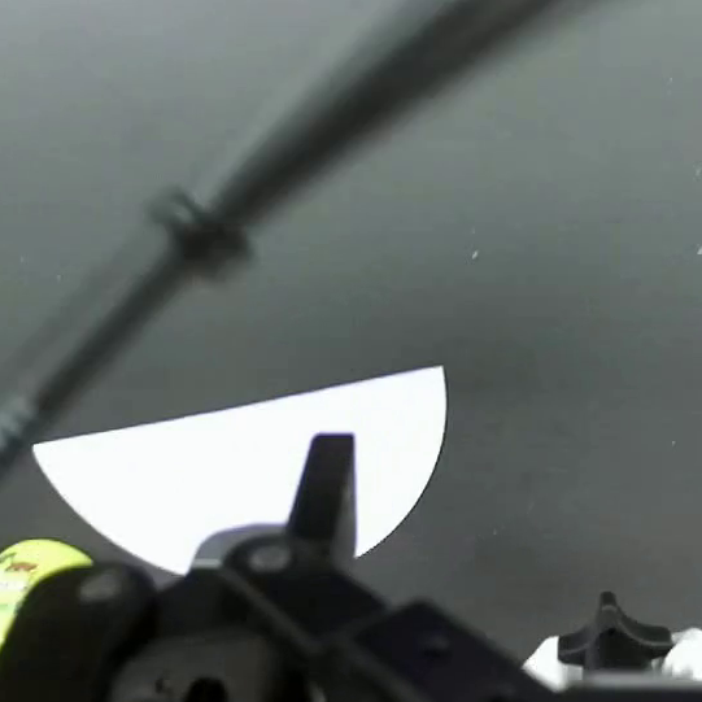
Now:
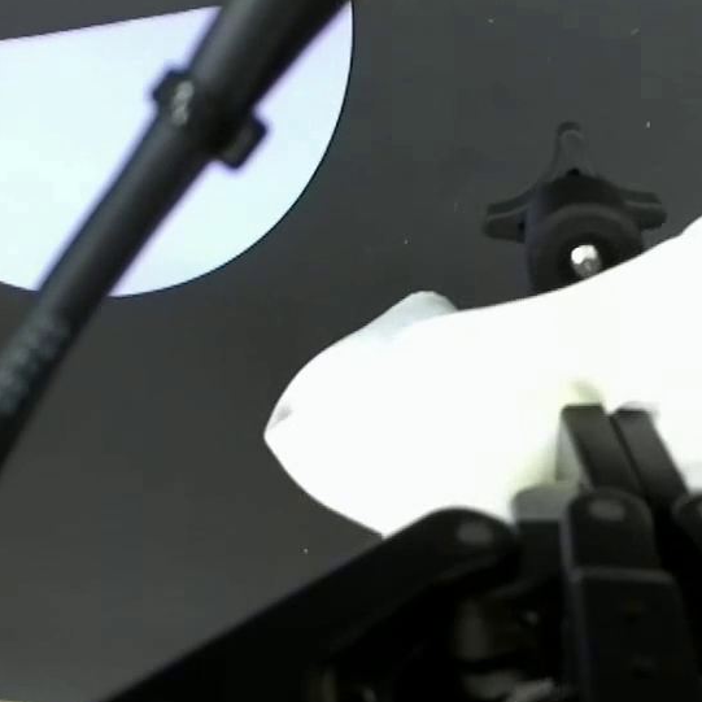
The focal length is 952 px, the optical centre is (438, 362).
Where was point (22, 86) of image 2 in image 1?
[206, 443]
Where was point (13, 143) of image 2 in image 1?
[200, 481]
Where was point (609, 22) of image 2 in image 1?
[638, 375]
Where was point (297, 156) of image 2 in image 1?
[410, 478]
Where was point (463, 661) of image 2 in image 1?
on the gripper
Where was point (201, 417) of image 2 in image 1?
hidden
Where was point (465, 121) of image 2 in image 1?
[535, 447]
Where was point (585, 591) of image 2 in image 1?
on the gripper
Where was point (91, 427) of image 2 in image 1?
hidden
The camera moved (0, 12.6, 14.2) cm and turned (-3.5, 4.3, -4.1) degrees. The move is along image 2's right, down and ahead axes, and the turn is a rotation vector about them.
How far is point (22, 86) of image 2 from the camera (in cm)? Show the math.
Match in image 1: (206, 443)
Lens distortion: small
Corrected for the turn = (206, 443) rotated by (3.5, -4.3, 4.1) degrees = (126, 366)
Disparity in y = 366 - 86 = 280 px
Pixels from centre = 366 - 362 = 4 px
Depth = (focal length · move down - pixels from centre · move ahead) / disparity = (952 · 12.6 - 4 · 14.2) / 280 = (11995.2 - 56.8) / 280 = 11938.4 / 280 = 42.6 cm
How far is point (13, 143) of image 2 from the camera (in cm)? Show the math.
Match in image 1: (200, 481)
Lens distortion: small
Corrected for the turn = (200, 481) rotated by (3.5, -4.3, 4.1) degrees = (118, 404)
Disparity in y = 404 - 143 = 261 px
Pixels from centre = 404 - 362 = 42 px
Depth = (focal length · move down - pixels from centre · move ahead) / disparity = (952 · 12.6 - 42 · 14.2) / 261 = (11995.2 - 596.4) / 261 = 11398.8 / 261 = 43.7 cm
